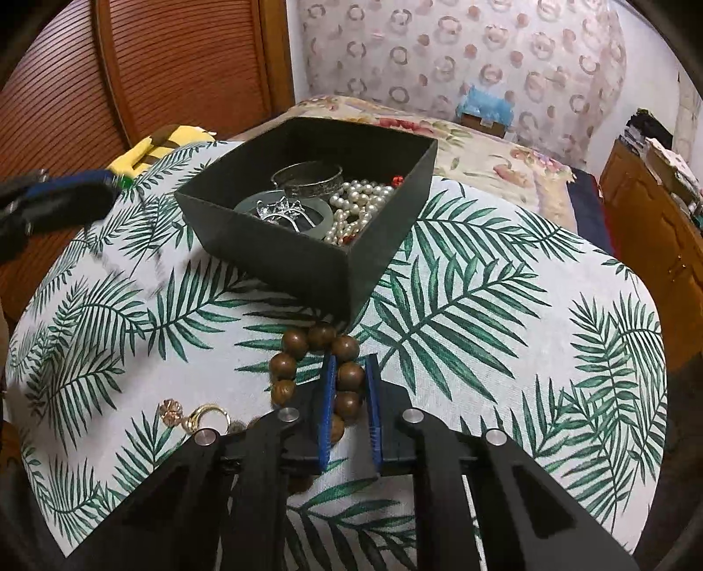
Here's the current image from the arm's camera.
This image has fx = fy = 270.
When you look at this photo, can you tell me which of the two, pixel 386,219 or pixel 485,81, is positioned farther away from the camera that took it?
Pixel 485,81 is the more distant one.
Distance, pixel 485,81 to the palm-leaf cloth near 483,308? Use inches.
Close to 76.2 inches.
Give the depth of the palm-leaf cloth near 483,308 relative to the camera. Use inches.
Approximately 5.8 inches.
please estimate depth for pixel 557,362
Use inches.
Maybe 4.8 inches.
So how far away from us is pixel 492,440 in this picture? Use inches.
2.5 inches.
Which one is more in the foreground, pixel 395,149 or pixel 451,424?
I'd say pixel 451,424.
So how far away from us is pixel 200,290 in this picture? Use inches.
Around 6.4 inches.
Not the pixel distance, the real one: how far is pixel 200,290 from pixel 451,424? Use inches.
~6.7 inches
